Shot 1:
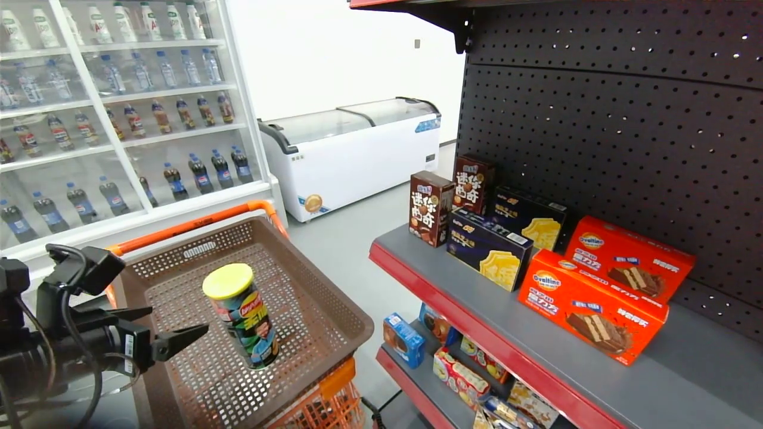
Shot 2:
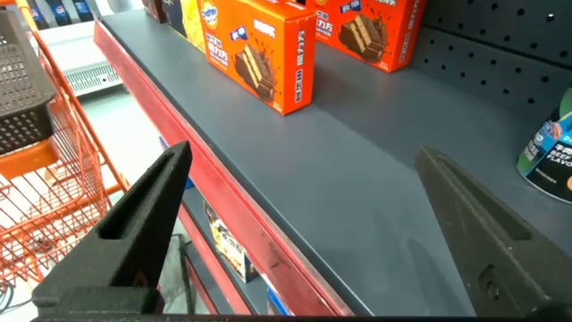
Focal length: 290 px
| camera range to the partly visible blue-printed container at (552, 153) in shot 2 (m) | 0.245 |
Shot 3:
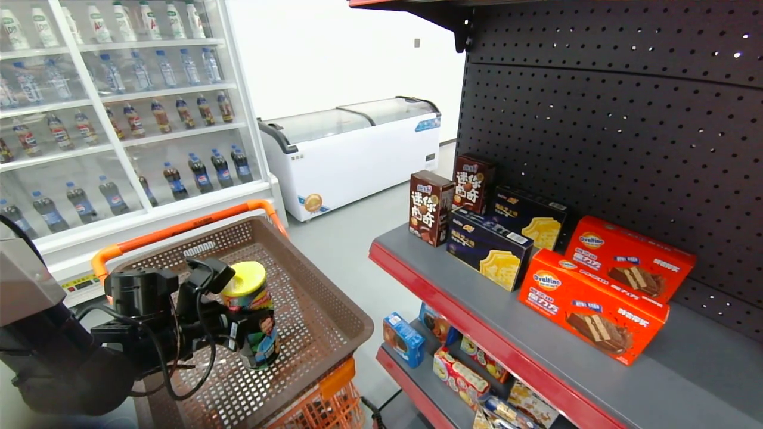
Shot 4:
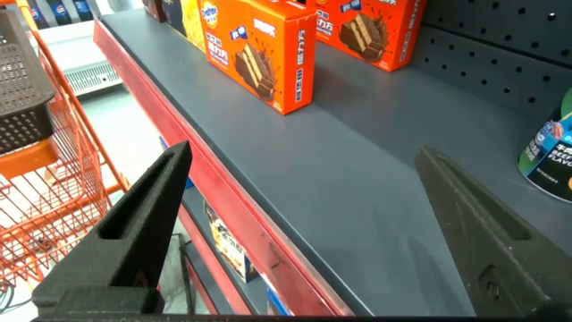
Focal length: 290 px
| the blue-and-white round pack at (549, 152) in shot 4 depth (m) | 0.247 |
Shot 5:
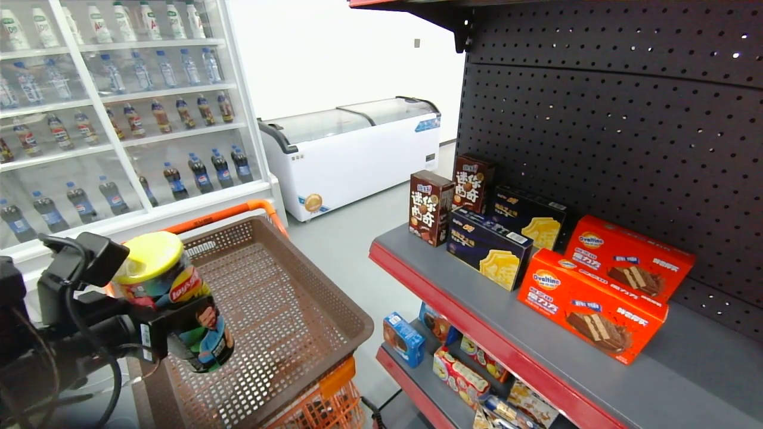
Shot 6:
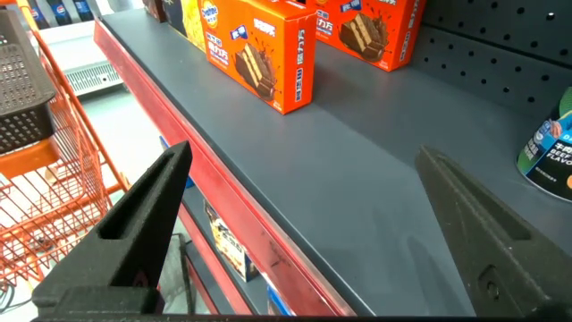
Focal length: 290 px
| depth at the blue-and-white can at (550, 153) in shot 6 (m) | 0.247 |
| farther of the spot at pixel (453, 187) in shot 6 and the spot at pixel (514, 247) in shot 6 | spot at pixel (453, 187) in shot 6 |
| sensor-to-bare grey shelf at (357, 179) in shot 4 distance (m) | 0.267 |
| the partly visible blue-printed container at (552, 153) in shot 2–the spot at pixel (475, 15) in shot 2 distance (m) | 0.187 |
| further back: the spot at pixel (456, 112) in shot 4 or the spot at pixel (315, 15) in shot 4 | spot at pixel (456, 112) in shot 4 |
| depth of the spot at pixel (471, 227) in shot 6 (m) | 0.087 |
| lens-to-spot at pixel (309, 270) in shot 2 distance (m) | 0.206 |
